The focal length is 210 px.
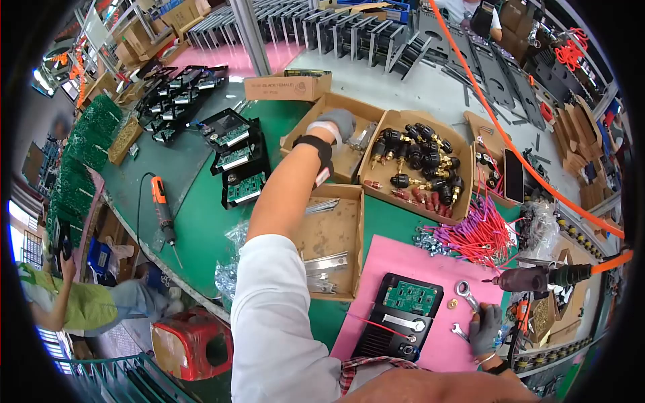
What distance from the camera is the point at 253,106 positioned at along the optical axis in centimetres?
57.8

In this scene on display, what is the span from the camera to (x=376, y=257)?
397 mm

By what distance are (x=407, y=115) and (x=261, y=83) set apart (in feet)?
1.232

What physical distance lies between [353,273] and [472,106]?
693 mm

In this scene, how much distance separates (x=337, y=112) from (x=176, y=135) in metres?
0.584

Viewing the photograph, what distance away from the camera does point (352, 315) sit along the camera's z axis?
1.146 ft

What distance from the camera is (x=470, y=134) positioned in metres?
0.503

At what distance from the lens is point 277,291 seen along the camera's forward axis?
7.54 inches

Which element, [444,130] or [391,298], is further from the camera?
[444,130]

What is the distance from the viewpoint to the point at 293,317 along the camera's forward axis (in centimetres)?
18.0

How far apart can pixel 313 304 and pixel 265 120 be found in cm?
49.8

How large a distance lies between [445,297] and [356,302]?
20.1 cm

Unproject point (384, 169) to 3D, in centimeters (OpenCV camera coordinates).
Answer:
(13.9, -6.4, 46.5)

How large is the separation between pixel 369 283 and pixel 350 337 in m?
0.120

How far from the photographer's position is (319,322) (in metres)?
0.369

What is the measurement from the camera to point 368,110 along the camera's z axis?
0.466 meters

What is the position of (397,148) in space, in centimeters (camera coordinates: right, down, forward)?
(17.5, -11.6, 46.0)

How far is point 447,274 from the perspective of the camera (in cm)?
37.0

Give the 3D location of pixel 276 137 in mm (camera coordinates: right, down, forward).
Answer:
(-128, -159, 525)
